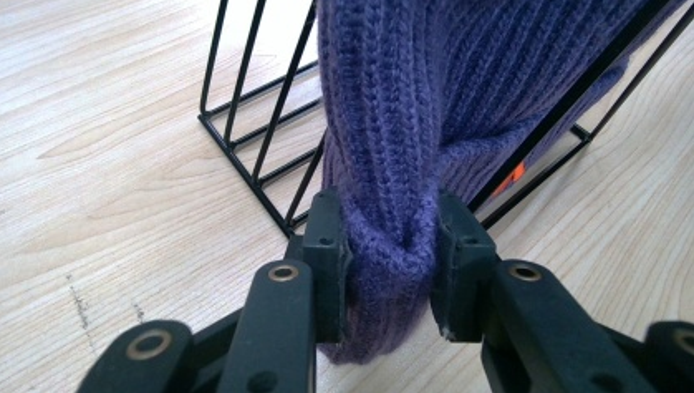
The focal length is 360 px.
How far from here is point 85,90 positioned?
0.760 feet

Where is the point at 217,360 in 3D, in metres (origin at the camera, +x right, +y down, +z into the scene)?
(-0.023, 0.029, 0.064)

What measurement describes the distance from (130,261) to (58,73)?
0.509ft

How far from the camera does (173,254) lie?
0.587ft

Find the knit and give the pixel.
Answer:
(426, 105)

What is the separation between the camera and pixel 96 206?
0.190 metres

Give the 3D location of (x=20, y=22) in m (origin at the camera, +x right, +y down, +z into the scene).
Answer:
(-0.240, -0.128, 0.263)

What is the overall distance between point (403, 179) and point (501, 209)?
14.7cm

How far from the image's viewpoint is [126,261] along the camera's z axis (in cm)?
17.6

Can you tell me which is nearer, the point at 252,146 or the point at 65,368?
the point at 65,368

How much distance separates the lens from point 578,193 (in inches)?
8.23

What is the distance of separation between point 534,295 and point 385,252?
0.029 metres

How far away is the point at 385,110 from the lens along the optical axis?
68 mm

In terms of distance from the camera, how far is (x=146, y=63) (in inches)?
9.72

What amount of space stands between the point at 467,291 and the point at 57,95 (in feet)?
0.903

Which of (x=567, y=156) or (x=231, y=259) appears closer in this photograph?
(x=231, y=259)

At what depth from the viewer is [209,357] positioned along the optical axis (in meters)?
0.063

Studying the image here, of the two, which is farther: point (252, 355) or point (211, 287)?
point (211, 287)
